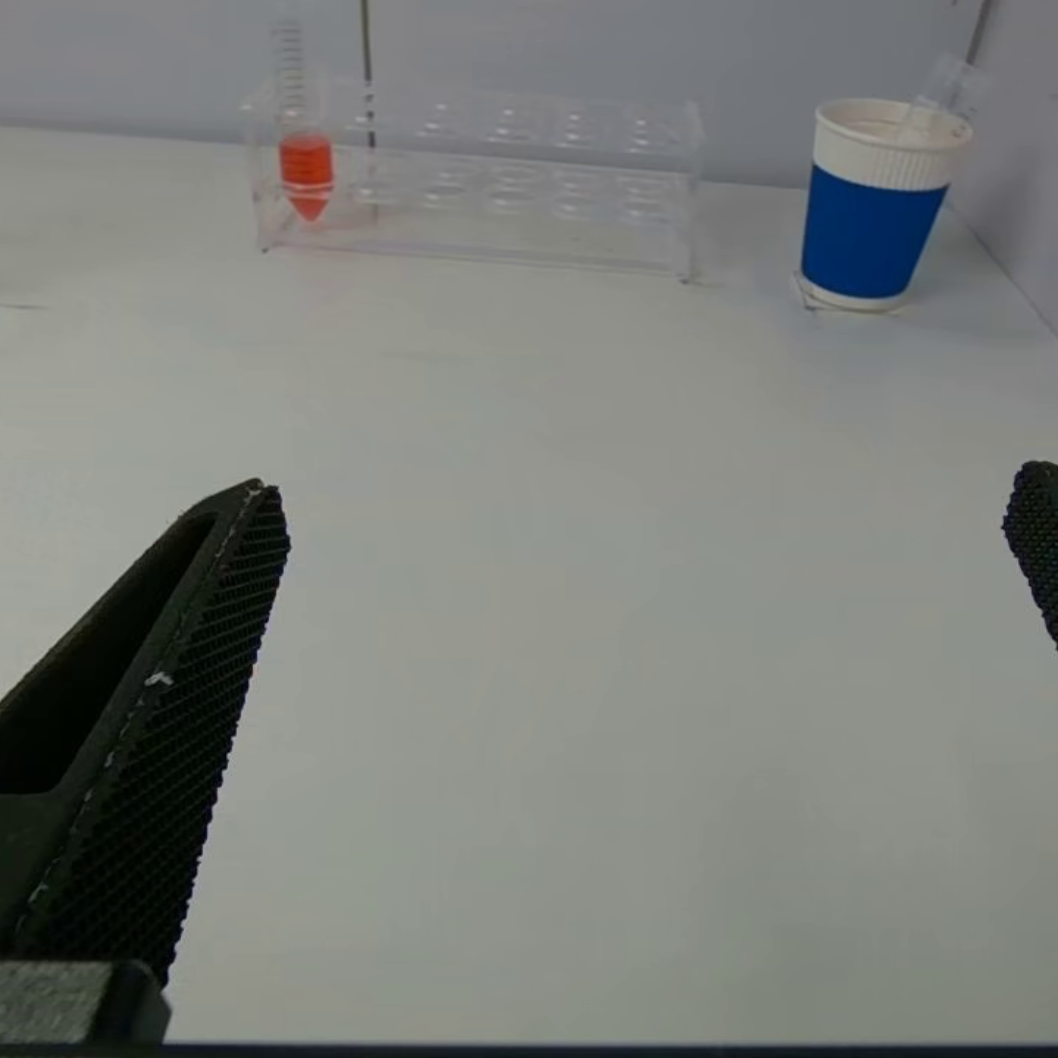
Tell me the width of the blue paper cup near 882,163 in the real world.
It measures about 0.062 m.

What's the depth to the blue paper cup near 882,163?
Maybe 0.456 m.

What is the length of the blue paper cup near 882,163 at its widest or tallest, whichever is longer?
I'd guess 0.110 m.

